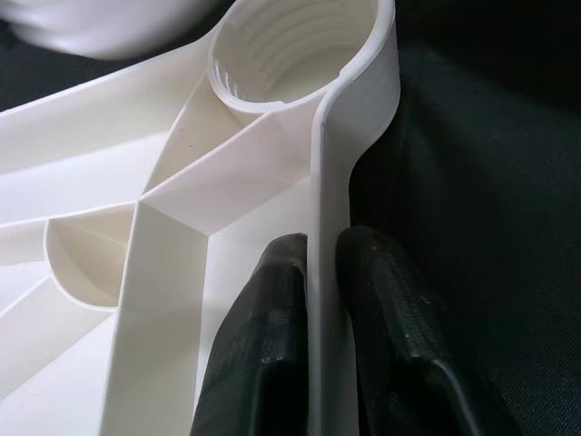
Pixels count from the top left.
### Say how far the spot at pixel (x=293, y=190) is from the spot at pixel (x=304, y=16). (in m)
approximately 0.061 m

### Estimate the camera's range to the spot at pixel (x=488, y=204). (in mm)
approximately 104 mm

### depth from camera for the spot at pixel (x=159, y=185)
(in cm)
approximately 12.3 cm

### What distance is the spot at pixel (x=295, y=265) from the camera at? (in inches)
approximately 2.9 in

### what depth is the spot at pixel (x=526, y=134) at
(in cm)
approximately 10.6 cm

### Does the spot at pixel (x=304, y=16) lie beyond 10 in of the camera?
no

